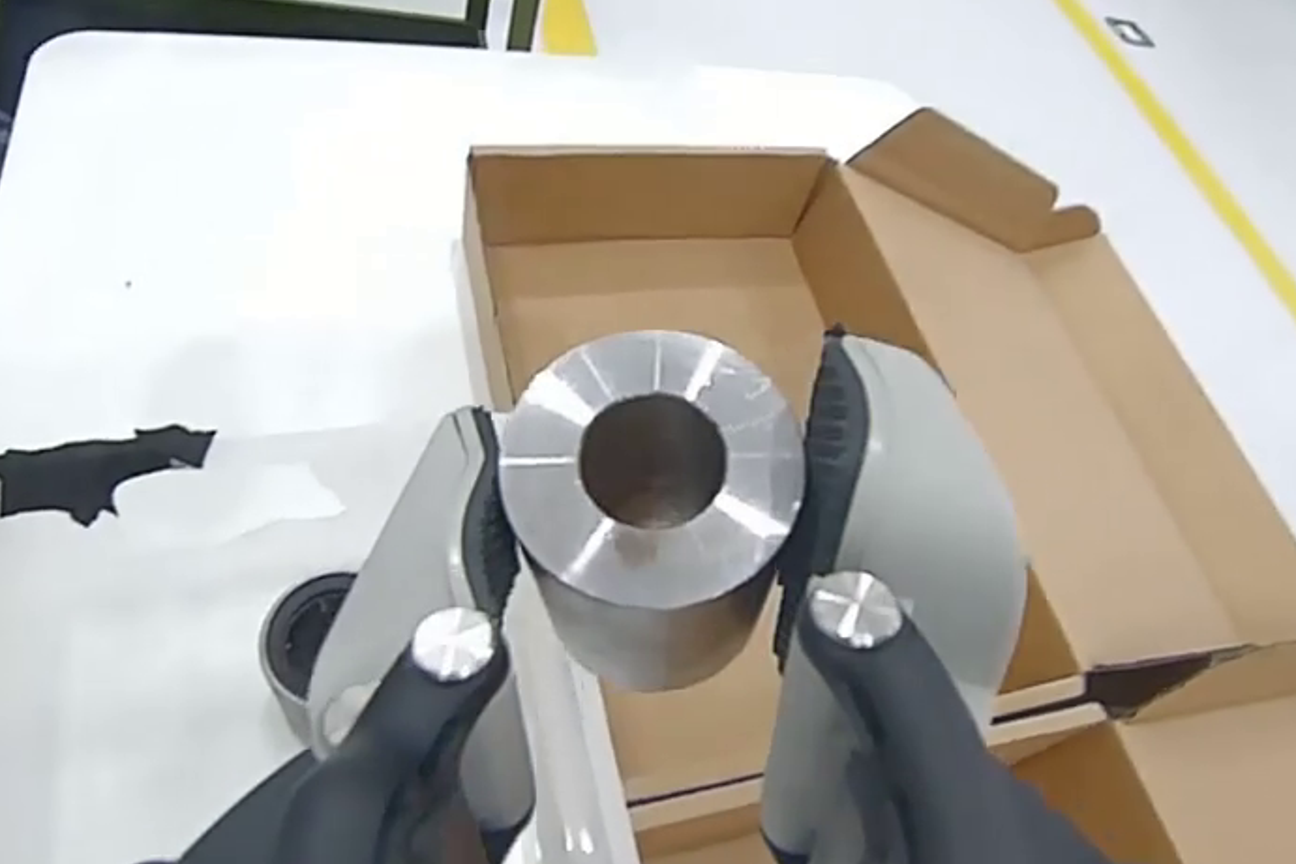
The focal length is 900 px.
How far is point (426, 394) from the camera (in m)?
0.446
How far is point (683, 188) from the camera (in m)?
0.503
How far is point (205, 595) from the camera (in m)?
0.365
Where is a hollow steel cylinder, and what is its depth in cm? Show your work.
Position in the image: (655, 587)
Edge pixels: (530, 561), (801, 443)
Span in the image = sqrt((801 - 530)^2 + (561 - 443)^2) = 296 px
Real span: about 3.7 cm
Depth = focal length * real span / span in the image = 900 * 3.7 / 296 = 11.2 cm
